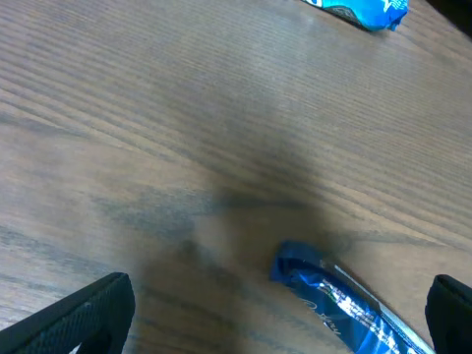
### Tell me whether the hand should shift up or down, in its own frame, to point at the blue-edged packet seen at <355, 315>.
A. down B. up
A. down

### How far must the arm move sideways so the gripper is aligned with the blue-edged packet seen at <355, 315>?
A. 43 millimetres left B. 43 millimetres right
B. 43 millimetres right

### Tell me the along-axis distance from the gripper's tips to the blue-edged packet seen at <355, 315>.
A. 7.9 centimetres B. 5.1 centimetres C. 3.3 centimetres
B. 5.1 centimetres

